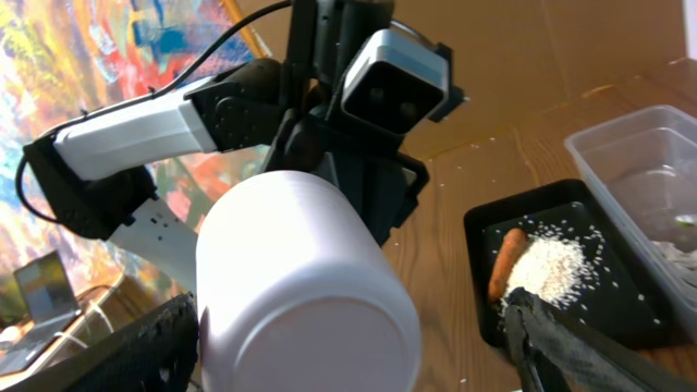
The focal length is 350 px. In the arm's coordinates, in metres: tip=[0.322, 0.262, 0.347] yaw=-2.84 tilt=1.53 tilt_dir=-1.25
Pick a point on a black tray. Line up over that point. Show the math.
Black tray: at (635, 320)
Going straight down, the gripper lands at: (344, 324)
Error right in the image ≈ 0.161 m
Error up in the image ≈ 0.210 m
Image right, in the arm's axes = (cos(yaw), sin(yaw)) = (cos(-2.84), sin(-2.84)) = (-0.955, -0.297)
Image up, in the arm's axes = (-sin(yaw), cos(yaw)) = (0.297, -0.955)
Move = error right × image right + error up × image up = 0.161 × (-0.955, -0.297) + 0.210 × (0.297, -0.955) = (-0.091, -0.248) m
New position = tip + move = (0.322, 0.262) + (-0.091, -0.248) = (0.231, 0.014) m
Distance to move = √((-0.091)² + (-0.248)²) = 0.264 m
Lined up to begin with (within 0.02 m)? 0.264 ≥ 0.02, so no
